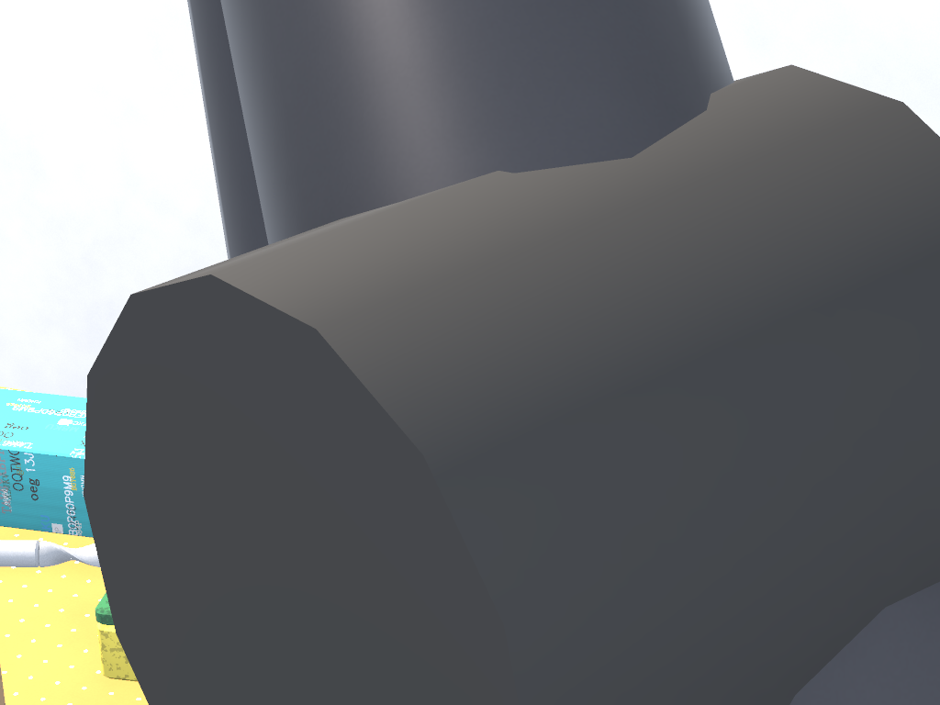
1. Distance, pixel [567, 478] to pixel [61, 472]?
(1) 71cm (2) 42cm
1
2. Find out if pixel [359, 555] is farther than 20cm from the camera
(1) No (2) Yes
2
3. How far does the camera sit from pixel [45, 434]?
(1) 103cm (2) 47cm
1
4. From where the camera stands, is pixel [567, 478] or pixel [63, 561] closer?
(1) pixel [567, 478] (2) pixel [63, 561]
1
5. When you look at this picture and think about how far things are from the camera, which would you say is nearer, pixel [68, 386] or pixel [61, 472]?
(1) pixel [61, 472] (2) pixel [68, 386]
1
